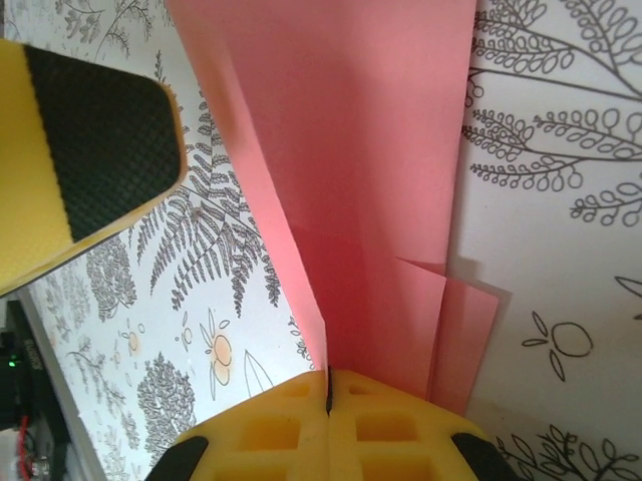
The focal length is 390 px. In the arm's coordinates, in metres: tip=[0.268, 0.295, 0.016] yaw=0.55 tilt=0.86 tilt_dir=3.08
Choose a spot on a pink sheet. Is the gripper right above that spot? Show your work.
Pink sheet: at (335, 95)
Spot straight below the gripper: (343, 383)
Error right in the image ~ 0.008 m (measured parallel to the ground, though from here the point appears left of the landing spot)
Error up in the image ~ 0.067 m
Image right, in the arm's axes = (cos(yaw), sin(yaw)) = (cos(0.55), sin(0.55)) = (0.853, 0.523)
Image up, in the arm's axes = (-sin(yaw), cos(yaw)) = (-0.523, 0.853)
Move = error right * image right + error up * image up = 0.008 * (0.853, 0.523) + 0.067 * (-0.523, 0.853) = (-0.028, 0.061) m
New position = tip + move = (0.268, 0.295) + (-0.028, 0.061) = (0.240, 0.356) m
Length of the move = sqrt((-0.028)**2 + 0.061**2) = 0.067 m
Lined up (within 0.02 m)? 0.067 >= 0.02, so no
